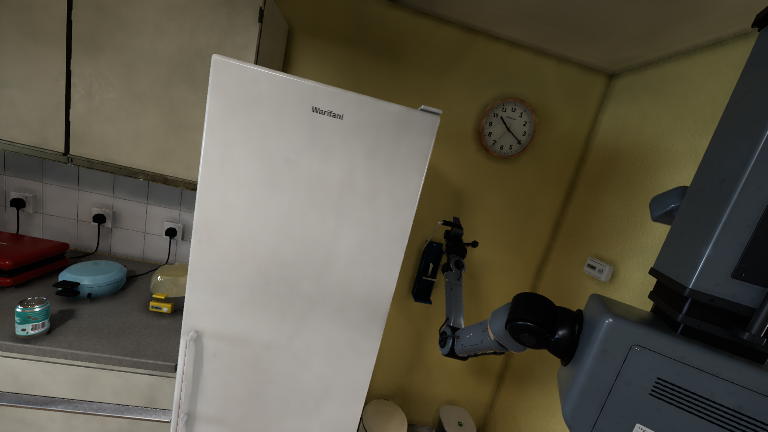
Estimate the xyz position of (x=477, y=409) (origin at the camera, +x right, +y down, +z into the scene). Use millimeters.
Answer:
(619, 1281, 1820)

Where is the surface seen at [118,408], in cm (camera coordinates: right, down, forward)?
(-90.7, 65.8, 93.9)

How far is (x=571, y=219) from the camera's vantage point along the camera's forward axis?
4.904 ft

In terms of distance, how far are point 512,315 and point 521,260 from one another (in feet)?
3.596

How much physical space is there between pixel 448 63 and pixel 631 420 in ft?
4.619

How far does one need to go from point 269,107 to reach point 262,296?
531 millimetres

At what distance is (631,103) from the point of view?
129.7 cm

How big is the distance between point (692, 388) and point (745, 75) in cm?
54.8

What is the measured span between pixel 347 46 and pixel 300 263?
1.057m

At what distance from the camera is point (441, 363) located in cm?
171.7

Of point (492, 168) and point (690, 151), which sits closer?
point (690, 151)

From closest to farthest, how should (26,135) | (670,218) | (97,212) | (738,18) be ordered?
(670,218), (738,18), (26,135), (97,212)

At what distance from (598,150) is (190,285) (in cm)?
185.8

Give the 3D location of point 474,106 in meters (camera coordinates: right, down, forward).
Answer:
(0.461, -0.558, 1.401)

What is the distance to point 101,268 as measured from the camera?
1111 mm

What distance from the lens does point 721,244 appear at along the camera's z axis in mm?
427

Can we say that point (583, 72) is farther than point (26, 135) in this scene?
Yes

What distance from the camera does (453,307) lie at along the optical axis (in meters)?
0.974

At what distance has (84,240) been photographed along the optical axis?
136.6cm

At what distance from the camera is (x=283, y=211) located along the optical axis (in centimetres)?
76.5

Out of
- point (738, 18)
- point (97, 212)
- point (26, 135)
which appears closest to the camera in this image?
point (738, 18)

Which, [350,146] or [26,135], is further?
[26,135]

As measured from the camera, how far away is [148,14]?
930 millimetres
